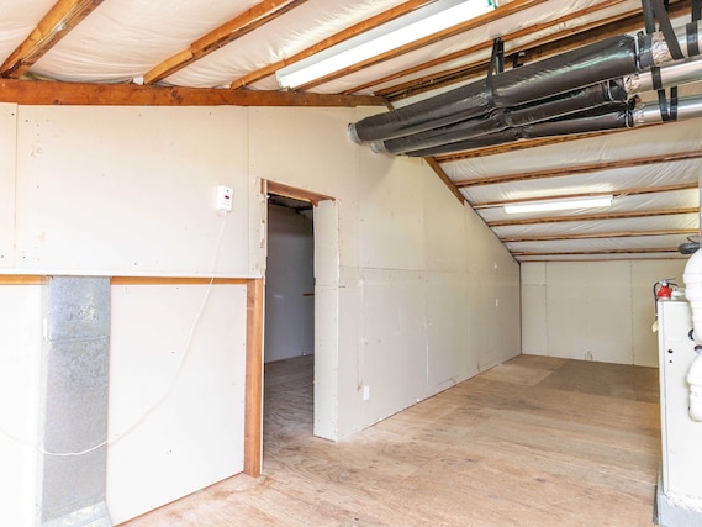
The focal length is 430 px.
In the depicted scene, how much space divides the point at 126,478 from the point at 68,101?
1.94 metres

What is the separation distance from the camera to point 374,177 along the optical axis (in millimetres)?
4105

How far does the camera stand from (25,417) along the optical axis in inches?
77.2

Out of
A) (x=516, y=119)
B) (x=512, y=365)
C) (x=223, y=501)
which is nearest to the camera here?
(x=223, y=501)

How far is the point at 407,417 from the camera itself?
4.18 meters

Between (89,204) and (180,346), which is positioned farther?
(180,346)

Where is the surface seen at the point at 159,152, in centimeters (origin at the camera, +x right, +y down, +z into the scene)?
(-107, -62, 239)

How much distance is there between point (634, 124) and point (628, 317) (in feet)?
17.8

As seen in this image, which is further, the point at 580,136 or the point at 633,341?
the point at 633,341

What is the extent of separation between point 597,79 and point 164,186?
96.2 inches

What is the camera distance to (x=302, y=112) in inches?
131

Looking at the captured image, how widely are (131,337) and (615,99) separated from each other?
315 cm

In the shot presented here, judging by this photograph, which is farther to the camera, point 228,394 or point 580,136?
point 580,136

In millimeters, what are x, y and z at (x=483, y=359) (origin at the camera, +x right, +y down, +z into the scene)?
(1950, 1427, 6486)

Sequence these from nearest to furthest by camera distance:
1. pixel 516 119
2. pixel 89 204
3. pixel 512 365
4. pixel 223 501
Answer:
pixel 89 204, pixel 223 501, pixel 516 119, pixel 512 365

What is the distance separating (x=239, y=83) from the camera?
2.70m

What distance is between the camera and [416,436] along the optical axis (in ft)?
12.1

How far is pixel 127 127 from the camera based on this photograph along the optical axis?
2.27m

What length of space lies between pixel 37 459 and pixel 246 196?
177 cm

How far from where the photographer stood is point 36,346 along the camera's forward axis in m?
1.99

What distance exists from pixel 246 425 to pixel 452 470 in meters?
1.45

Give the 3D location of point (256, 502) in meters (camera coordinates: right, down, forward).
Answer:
(-0.55, 1.39, 2.51)

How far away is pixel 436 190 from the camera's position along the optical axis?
17.2 ft
